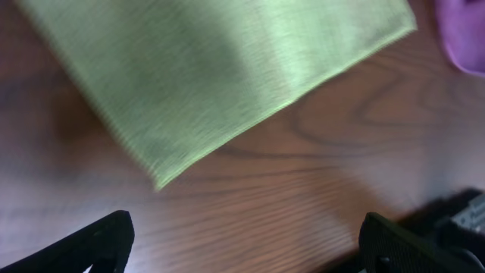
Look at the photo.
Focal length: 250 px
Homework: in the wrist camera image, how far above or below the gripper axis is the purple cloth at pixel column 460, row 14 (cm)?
up 7.6

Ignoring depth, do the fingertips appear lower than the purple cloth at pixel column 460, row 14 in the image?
yes

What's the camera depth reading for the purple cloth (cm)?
33.6

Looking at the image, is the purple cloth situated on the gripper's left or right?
right

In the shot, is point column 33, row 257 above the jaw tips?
no

